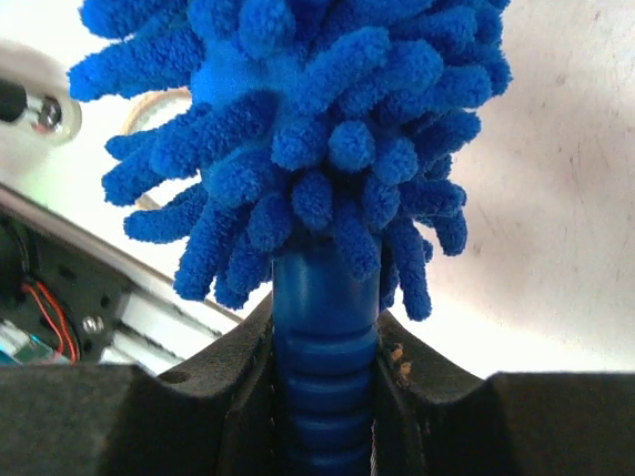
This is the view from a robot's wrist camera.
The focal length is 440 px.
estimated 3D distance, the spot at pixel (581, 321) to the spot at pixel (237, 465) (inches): 9
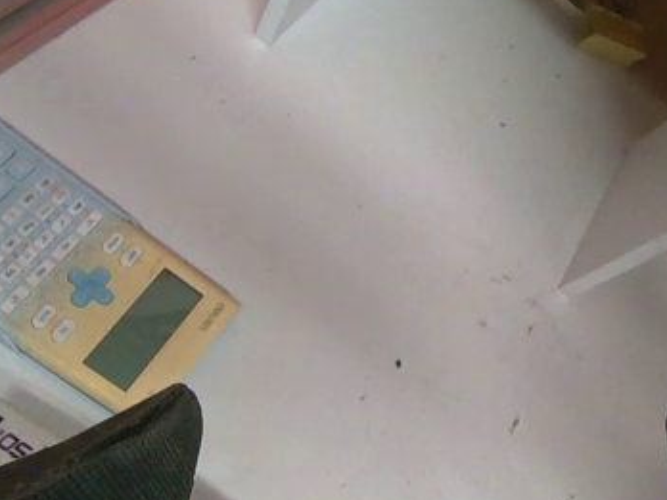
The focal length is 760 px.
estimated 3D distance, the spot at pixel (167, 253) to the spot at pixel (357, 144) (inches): 6
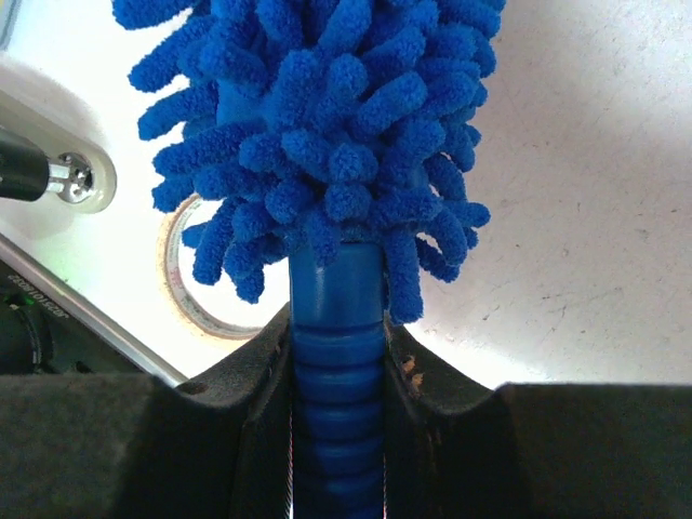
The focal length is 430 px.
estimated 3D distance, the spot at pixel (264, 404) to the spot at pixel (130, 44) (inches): 9
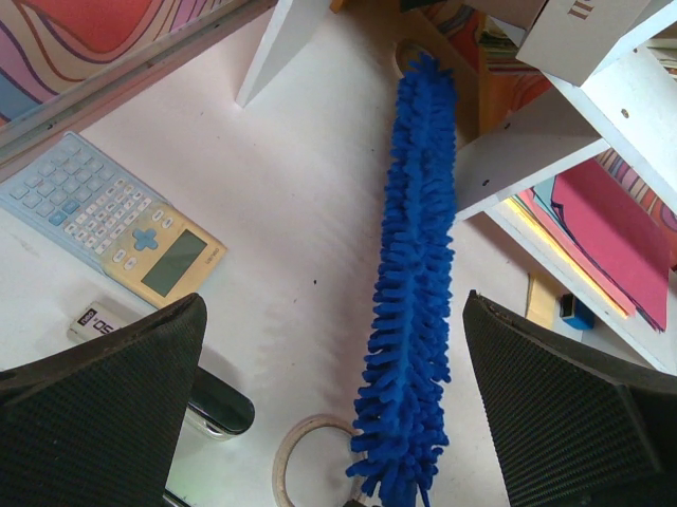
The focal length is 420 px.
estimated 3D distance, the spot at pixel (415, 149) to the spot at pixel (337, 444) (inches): 11
